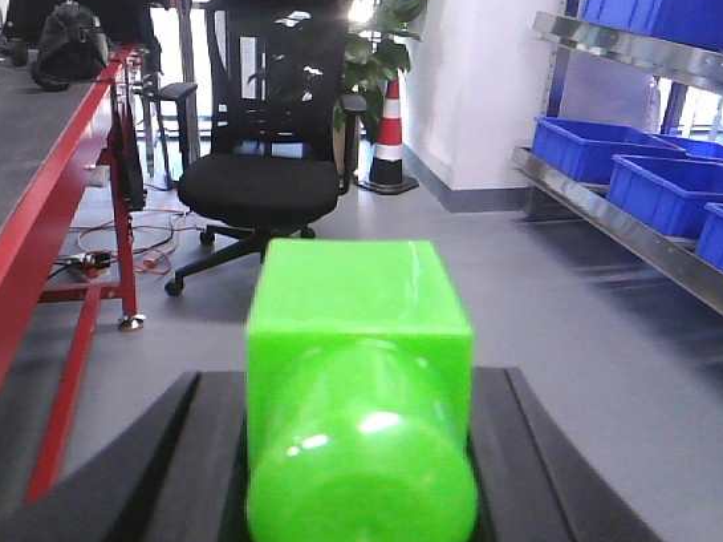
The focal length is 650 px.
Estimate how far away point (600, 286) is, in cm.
232.9
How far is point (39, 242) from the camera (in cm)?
90.7
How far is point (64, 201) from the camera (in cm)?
107.3
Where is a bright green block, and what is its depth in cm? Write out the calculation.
Pixel: (358, 322)
Edges: (247, 406), (470, 406)
Size in the image = 470 − 247 = 223 px
Real size ≈ 3.1 cm
Distance from the camera = focal length × real size / size in the image = 650 × 3.1 / 223 = 9.0 cm
